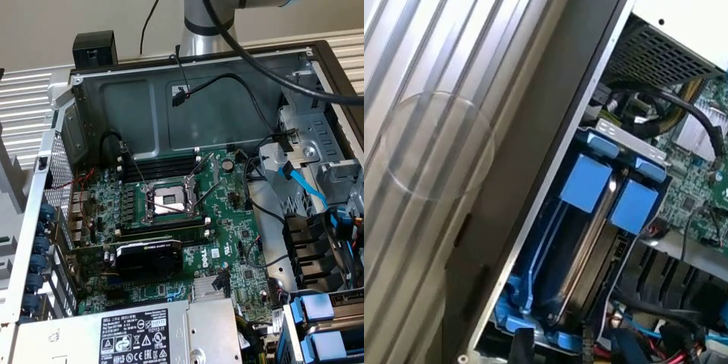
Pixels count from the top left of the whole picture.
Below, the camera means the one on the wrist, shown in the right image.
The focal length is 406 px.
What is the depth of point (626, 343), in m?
0.125
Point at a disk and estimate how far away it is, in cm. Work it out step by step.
Position in the image: (438, 146)
Opposite edges: (432, 200), (443, 92)
Size in pixels = sqrt((443 - 432)^2 + (200 - 92)^2) = 109 px
True size: about 9.4 cm
Depth = focal length * true size / size in pixels = 406 * 9.4 / 109 = 35.0 cm
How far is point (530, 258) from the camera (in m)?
0.242
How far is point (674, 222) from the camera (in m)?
0.386
